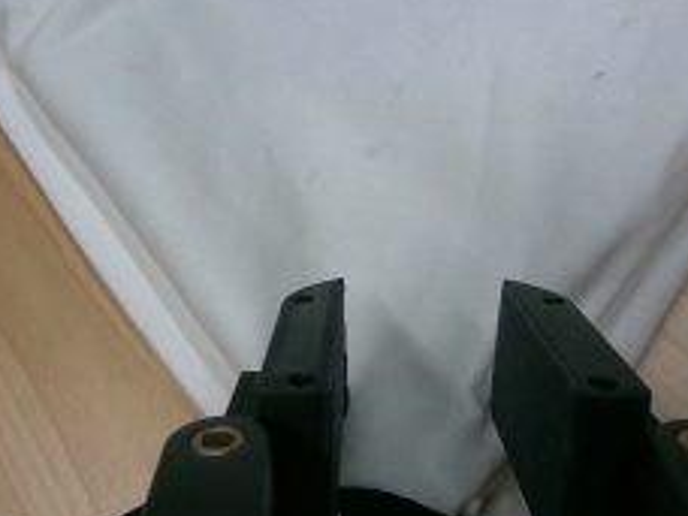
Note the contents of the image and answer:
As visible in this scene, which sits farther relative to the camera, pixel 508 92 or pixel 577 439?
pixel 508 92

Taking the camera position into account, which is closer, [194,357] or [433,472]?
[433,472]

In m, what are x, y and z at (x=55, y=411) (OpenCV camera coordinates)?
(-0.057, 0.030, 0.129)

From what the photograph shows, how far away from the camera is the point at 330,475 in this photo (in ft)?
0.236

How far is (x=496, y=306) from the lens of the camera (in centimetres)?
10.3

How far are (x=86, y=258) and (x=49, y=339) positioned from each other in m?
0.020

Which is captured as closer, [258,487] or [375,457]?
[258,487]

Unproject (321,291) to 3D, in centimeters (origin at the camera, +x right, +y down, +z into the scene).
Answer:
(-0.3, 0.5, 9.4)

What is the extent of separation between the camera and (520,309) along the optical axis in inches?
3.38

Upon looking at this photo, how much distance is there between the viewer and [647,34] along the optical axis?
14.0cm

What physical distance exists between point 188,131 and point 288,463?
0.105 metres

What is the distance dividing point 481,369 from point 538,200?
0.140ft

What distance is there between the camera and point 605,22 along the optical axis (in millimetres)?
145

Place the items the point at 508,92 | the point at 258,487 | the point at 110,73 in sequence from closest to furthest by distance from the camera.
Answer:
the point at 258,487, the point at 508,92, the point at 110,73

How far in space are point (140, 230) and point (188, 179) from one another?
0.016 m

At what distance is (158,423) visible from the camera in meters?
0.123

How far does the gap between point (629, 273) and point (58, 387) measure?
113 mm

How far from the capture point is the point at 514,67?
0.143m

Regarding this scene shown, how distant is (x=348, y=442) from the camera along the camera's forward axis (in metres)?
0.097

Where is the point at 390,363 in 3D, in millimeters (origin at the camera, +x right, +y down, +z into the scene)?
(7, 17, 102)

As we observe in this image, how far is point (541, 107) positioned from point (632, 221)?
0.033 meters

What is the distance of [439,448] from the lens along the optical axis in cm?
9.3

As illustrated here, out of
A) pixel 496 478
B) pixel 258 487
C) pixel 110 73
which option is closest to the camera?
pixel 258 487
